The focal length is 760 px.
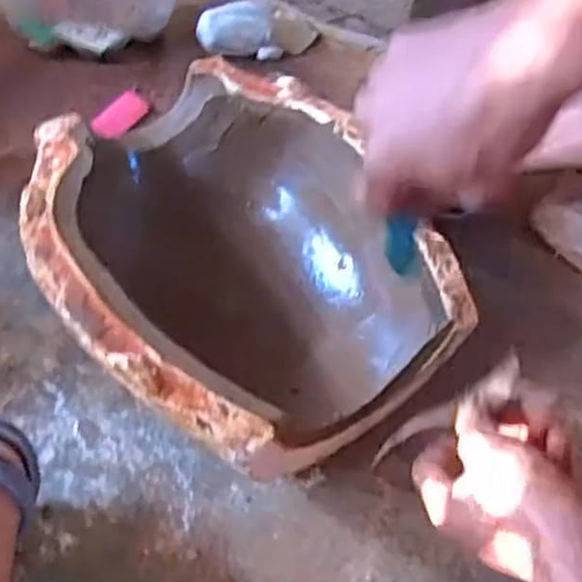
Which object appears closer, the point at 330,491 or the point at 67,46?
the point at 330,491

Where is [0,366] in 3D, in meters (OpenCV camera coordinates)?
(-0.240, 0.062, 0.615)

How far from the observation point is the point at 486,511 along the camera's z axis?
432 millimetres

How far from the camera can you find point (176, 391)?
1.573 feet

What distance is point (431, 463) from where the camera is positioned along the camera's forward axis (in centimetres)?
51.1

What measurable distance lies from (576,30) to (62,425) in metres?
0.457

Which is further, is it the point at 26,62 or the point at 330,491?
the point at 26,62

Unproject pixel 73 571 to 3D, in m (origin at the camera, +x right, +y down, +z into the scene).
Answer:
(-0.148, 0.188, 0.523)

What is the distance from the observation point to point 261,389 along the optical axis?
61.4cm

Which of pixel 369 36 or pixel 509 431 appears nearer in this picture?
pixel 509 431

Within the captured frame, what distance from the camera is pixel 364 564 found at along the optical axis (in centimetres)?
54.8

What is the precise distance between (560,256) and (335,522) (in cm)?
36.2

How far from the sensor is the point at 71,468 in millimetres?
570

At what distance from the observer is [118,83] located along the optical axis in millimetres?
895

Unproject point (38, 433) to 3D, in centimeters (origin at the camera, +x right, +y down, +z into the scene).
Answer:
(-19.6, 11.0, 58.7)

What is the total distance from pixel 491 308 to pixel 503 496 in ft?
1.035

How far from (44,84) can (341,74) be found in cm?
37.7

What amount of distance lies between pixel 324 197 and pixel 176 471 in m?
0.255

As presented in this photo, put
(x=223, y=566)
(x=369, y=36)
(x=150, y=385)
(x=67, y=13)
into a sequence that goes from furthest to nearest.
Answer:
1. (x=369, y=36)
2. (x=67, y=13)
3. (x=223, y=566)
4. (x=150, y=385)

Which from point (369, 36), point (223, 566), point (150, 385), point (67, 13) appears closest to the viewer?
point (150, 385)

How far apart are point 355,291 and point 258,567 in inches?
8.45

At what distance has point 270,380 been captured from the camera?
0.617 metres

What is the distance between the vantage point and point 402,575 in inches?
21.48
